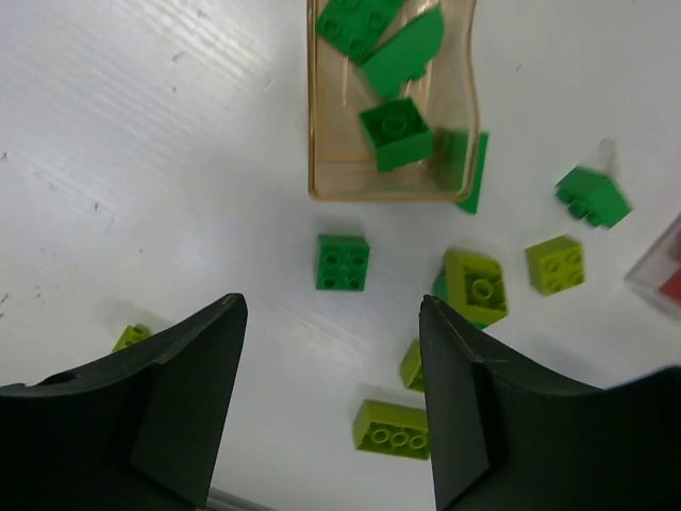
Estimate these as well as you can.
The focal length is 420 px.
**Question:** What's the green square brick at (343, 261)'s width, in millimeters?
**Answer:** It measures about 32 mm.

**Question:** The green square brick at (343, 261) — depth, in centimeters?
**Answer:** Depth: 26.1 cm.

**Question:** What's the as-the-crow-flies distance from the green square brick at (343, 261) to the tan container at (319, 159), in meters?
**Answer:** Somewhere around 0.064 m.

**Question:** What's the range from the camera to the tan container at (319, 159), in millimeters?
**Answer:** Close to 253 mm.

